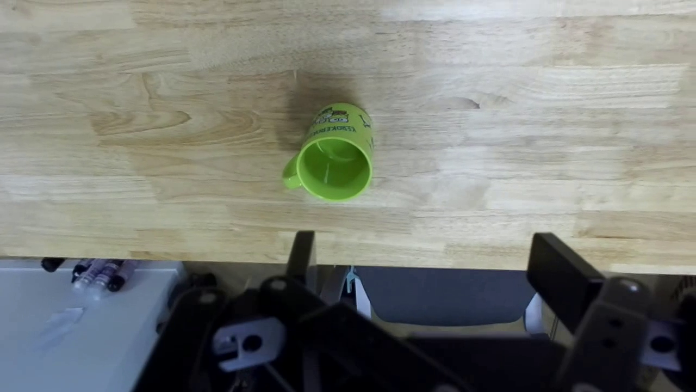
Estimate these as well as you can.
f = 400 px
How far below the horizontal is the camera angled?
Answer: 54°.
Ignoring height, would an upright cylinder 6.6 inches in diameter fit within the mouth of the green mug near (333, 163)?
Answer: No.
